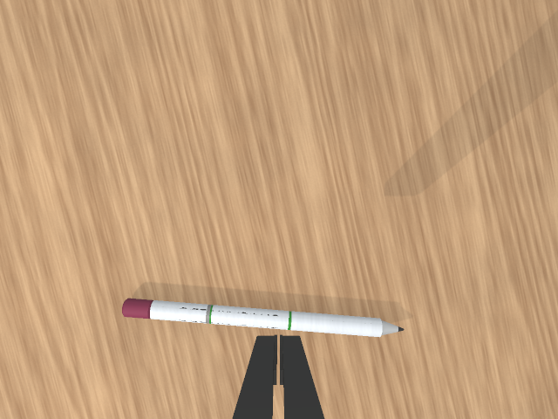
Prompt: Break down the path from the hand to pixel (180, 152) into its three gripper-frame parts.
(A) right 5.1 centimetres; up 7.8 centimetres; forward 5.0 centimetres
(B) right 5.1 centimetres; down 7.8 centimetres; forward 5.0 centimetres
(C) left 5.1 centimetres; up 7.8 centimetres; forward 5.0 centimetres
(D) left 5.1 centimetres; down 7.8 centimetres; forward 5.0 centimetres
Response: C

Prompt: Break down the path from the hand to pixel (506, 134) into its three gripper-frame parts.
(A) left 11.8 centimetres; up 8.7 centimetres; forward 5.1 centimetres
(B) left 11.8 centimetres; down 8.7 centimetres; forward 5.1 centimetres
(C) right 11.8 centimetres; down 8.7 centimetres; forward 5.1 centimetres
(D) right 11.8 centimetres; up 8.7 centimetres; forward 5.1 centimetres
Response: D

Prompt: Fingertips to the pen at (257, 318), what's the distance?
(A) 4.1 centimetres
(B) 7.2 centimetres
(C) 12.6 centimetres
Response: A

